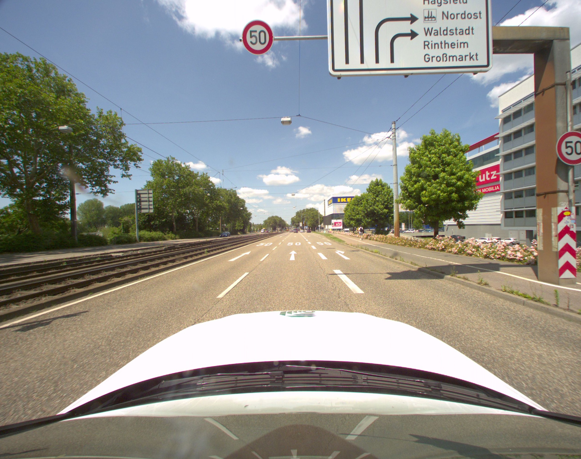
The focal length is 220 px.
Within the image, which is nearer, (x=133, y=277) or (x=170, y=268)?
(x=133, y=277)

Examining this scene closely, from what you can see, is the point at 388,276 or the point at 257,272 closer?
the point at 388,276

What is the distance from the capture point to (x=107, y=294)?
5.65 m

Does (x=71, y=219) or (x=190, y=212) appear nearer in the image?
(x=71, y=219)

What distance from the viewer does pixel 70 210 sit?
71.7 feet

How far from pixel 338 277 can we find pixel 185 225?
167 ft

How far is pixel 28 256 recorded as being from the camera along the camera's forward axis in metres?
17.0

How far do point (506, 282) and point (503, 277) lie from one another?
420mm

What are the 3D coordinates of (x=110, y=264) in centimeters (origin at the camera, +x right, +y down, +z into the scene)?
(-939, 183, 1110)

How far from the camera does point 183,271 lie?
8.85 m

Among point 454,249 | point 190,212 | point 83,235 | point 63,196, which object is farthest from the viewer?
point 190,212

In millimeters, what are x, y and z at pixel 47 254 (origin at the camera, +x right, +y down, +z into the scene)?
(-19834, 2125, 17470)

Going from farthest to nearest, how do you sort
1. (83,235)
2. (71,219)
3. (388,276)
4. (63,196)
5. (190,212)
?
(190,212) > (83,235) > (71,219) > (63,196) > (388,276)

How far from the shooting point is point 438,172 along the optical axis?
1302 centimetres

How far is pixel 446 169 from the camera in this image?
42.1 feet

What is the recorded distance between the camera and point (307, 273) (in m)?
7.76

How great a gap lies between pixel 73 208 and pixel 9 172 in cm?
763

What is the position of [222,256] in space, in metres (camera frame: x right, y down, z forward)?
(-4.57, 1.76, 13.82)

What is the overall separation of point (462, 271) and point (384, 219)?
1998 cm

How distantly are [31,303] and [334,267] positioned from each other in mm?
8659

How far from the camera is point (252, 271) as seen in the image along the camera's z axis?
27.6 ft

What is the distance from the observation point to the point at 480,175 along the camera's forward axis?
38.9 feet

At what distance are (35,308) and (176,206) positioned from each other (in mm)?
47706
